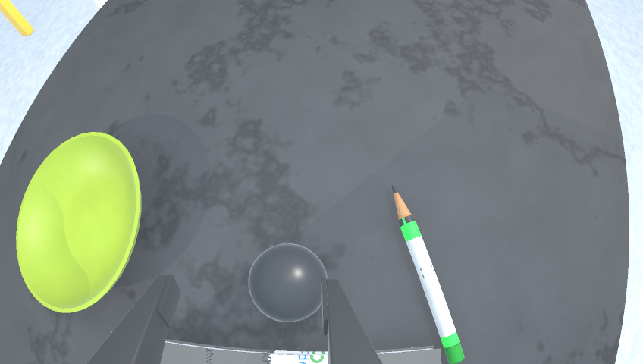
point (x=356, y=161) depth value:
216 millimeters
range to the pen at pixel (x=429, y=282):
176 millimeters
farther from camera (the bowl at pixel (x=79, y=222) vs the ball at pixel (x=286, y=282)):
the bowl
distance from camera to point (x=258, y=351):
174 millimeters
camera-nearest of point (x=123, y=34) and point (x=509, y=142):
point (x=509, y=142)
